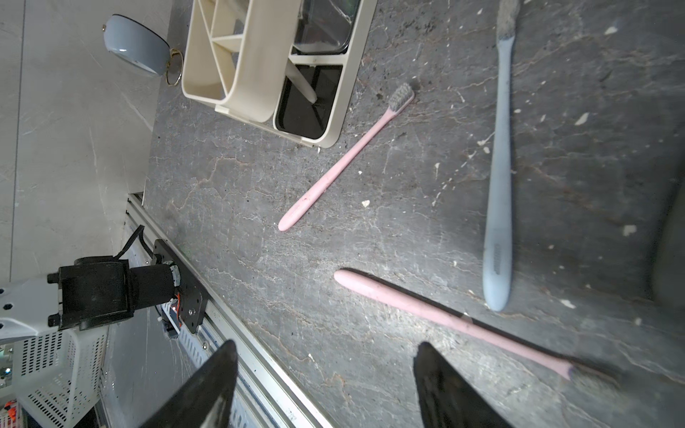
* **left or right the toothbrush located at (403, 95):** Right.
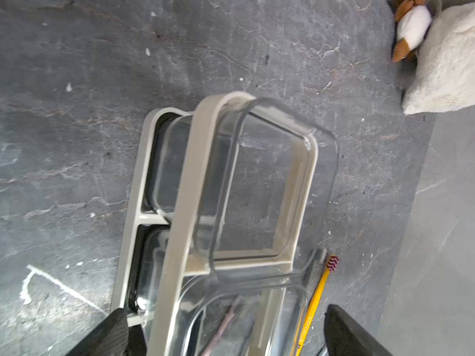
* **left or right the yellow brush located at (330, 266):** Right.
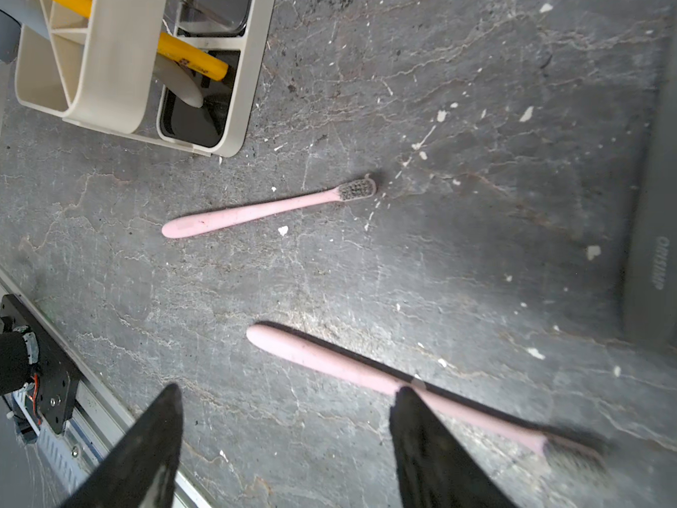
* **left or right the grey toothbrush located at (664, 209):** Right.
